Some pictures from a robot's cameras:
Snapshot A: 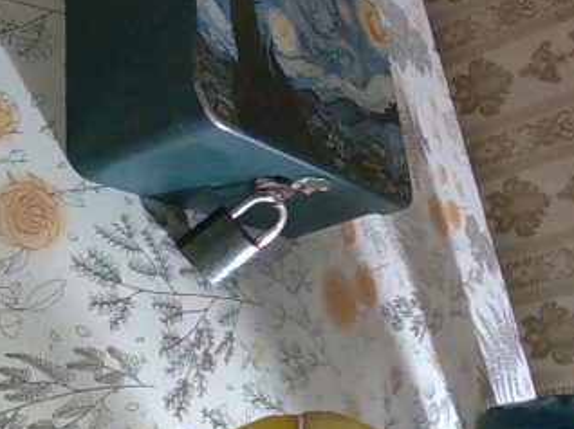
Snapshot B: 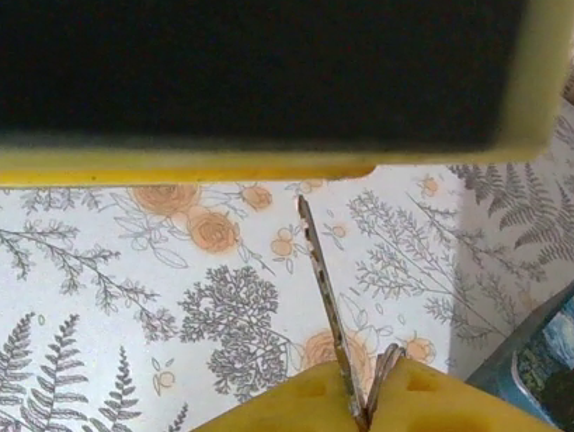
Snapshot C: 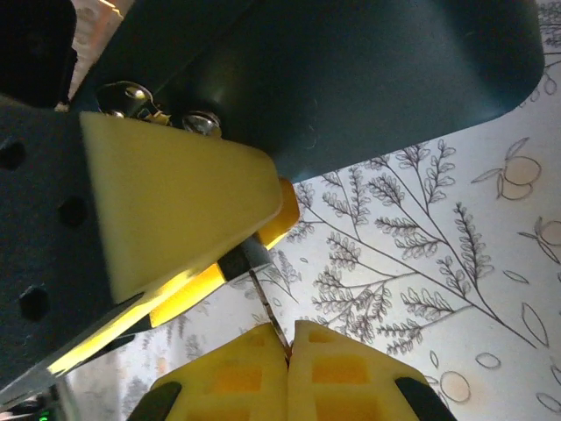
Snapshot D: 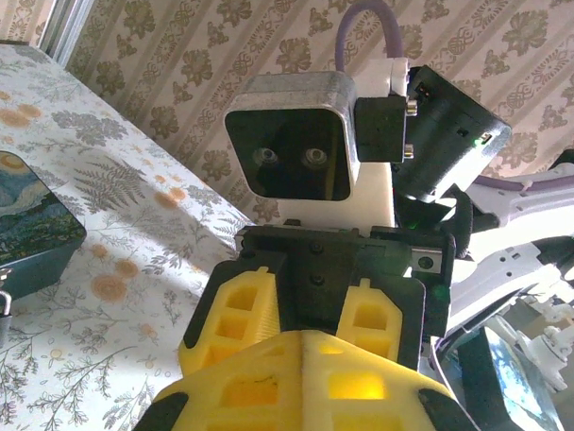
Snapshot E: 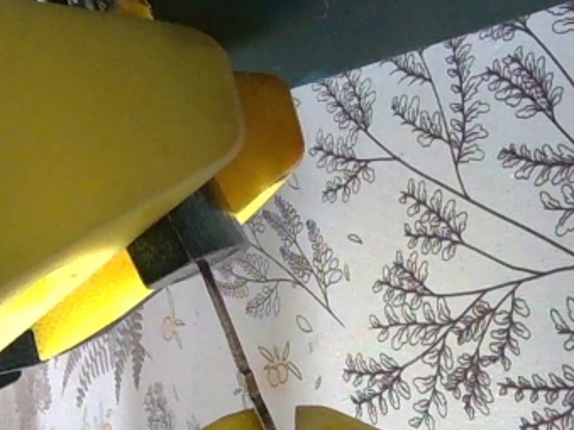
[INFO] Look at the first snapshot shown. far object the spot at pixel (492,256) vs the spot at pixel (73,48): the spot at pixel (492,256)
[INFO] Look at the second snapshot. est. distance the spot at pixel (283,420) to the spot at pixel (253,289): 25.5 centimetres
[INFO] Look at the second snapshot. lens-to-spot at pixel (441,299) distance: 35.7 centimetres
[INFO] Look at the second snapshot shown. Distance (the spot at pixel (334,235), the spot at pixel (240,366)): 10.6 centimetres
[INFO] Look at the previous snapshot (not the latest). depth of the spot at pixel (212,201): 71.2 centimetres
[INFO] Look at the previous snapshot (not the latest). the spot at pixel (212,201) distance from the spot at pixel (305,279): 57.3 centimetres
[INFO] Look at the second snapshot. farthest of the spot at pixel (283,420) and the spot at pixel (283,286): the spot at pixel (283,286)
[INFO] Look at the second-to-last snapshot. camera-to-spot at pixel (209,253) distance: 59.2 centimetres
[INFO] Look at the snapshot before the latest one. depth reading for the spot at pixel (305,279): 16.2 centimetres
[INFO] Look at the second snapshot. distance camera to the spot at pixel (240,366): 30.1 centimetres
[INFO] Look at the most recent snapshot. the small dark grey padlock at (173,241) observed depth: 8.2 centimetres
